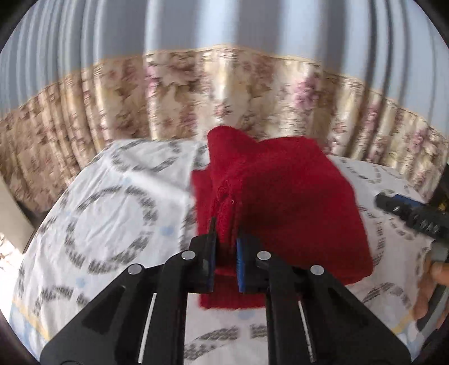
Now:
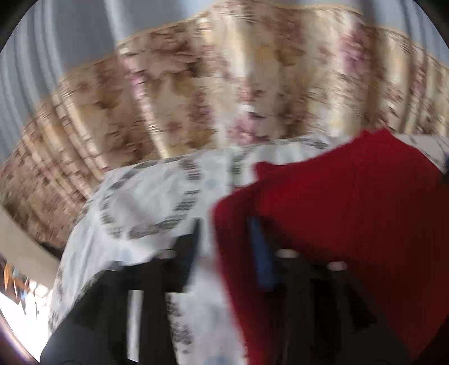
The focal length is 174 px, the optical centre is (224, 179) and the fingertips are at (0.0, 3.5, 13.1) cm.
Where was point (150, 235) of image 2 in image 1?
[146, 171]
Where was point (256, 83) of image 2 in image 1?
[228, 106]
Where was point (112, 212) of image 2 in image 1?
[121, 159]
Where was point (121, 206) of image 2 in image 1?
[127, 157]
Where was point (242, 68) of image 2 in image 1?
[222, 94]
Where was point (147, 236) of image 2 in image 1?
[145, 171]
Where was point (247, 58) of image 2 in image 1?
[226, 88]
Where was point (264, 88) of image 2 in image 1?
[232, 110]
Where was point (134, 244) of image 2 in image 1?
[134, 174]
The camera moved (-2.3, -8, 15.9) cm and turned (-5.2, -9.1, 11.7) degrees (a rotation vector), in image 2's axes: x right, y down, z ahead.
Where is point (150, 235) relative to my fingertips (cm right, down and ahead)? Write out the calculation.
Same point in image 1: (146, 171)
Lens distortion: too large to triangulate
Estimated depth ≈ 17.0 cm
Right of the camera ≈ -8.1 cm
Down from the camera ≈ 6.1 cm
Offset = (right, down, depth) − fingertips = (-8.1, 6.1, 17.0) − (0.0, 3.5, 13.1) = (-8.1, 2.6, 3.9) cm
Between the fingers? no
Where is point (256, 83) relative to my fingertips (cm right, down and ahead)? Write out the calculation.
Same point in image 1: (228, 106)
Lens distortion: too large to triangulate
Estimated depth ≈ 27.2 cm
Right of the camera ≈ 5.7 cm
Down from the camera ≈ -17.2 cm
Offset = (right, down, depth) − fingertips = (5.7, -17.2, 27.2) − (0.0, 3.5, 13.1) = (5.7, -20.7, 14.1) cm
Between the fingers? no
